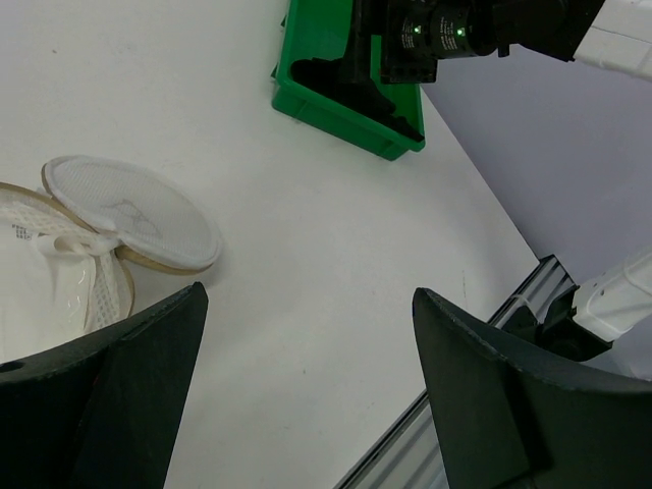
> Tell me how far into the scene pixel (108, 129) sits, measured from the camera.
Approx. 42.8 cm.
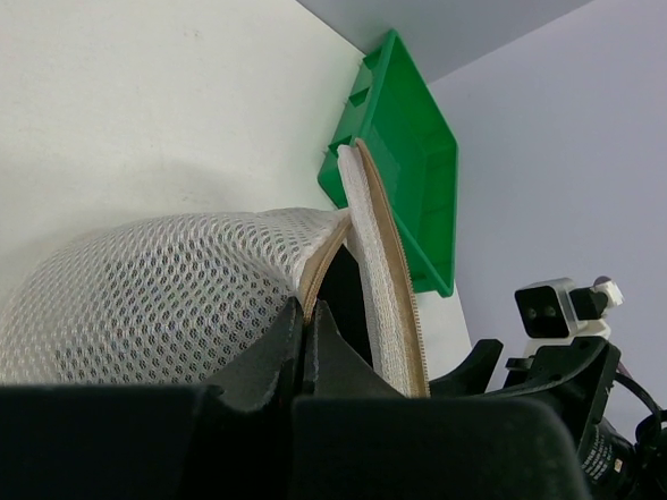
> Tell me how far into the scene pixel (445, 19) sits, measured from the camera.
Approx. 70.7 cm.
